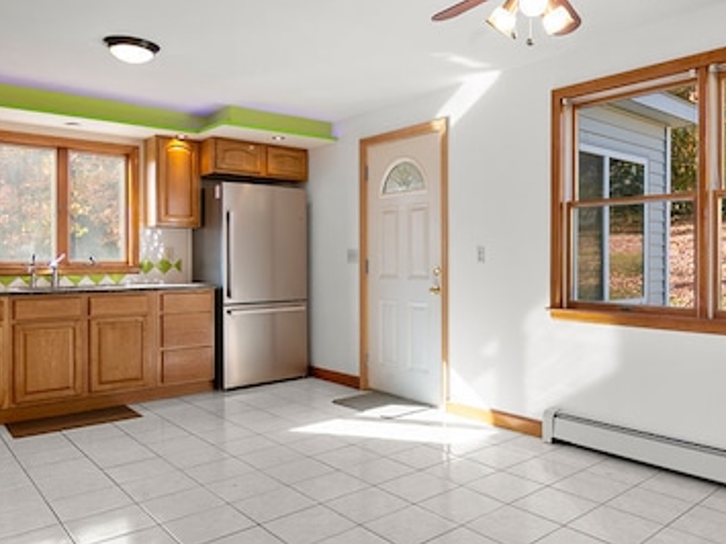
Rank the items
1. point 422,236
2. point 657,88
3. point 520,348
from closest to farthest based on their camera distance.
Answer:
point 657,88 < point 520,348 < point 422,236

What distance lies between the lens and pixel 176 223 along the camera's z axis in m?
5.68

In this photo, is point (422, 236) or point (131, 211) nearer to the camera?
point (422, 236)

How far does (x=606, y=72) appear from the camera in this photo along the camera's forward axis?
3.44 metres

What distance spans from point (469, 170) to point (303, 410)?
7.15 ft

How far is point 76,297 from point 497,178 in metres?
3.21

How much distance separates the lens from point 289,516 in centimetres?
288

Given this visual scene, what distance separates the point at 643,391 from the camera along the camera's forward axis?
3.28m

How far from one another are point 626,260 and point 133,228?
424 cm

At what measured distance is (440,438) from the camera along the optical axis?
3970mm

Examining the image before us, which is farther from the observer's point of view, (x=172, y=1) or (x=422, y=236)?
(x=422, y=236)

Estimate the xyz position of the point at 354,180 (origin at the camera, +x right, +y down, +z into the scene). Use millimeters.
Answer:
(-45, -808, 5523)

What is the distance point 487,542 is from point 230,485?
1412mm

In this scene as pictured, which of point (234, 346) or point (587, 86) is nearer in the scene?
point (587, 86)

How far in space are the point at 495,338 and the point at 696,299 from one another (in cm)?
141

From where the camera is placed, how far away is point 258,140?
5708 millimetres

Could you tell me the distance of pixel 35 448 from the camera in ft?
13.4

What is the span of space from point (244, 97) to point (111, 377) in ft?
7.82

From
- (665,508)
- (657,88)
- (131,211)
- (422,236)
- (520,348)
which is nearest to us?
(665,508)

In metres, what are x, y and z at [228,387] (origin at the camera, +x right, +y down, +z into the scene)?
(-1.12, 0.98, 5.54)

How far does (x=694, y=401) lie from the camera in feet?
9.98

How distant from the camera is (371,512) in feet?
9.43

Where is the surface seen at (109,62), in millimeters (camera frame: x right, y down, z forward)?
(-1579, -1337, 4166)
